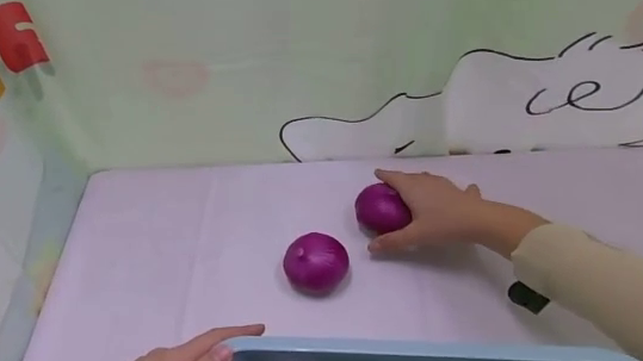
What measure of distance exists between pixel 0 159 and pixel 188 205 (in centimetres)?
27.7

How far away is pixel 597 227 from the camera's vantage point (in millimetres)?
747

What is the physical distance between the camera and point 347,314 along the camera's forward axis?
67.8cm

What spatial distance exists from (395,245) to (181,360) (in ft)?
1.041

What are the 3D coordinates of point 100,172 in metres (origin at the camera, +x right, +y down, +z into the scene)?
(-0.346, -0.012, 0.855)

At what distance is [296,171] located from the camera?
83.3 centimetres

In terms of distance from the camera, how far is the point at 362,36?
2.059ft

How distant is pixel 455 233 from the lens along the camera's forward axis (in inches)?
26.14

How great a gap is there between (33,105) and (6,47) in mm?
93

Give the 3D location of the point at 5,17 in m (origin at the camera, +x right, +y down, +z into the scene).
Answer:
(-0.363, -0.209, 0.587)

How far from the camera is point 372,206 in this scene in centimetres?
72.7

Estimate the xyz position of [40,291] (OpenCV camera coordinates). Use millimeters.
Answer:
(-363, 164, 697)

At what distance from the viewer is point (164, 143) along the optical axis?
31.65 inches

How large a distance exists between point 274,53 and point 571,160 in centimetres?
41.2

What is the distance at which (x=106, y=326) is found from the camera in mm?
673

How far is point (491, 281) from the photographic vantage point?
0.683 meters
